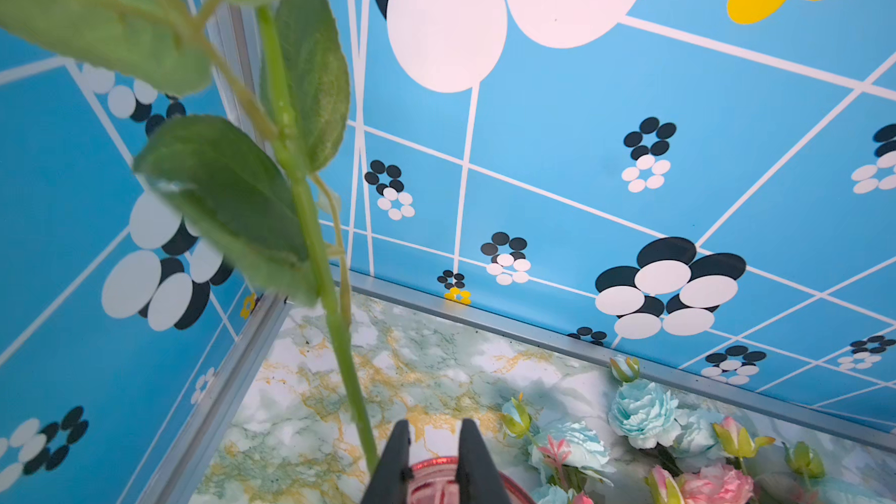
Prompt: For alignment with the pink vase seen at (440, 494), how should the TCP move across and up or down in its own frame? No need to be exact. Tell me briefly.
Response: Go 1 cm right and 8 cm down.

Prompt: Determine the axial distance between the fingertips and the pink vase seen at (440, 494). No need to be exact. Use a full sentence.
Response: The fingertips would draw even with the pink vase seen at (440, 494) after a forward move of 3 cm.

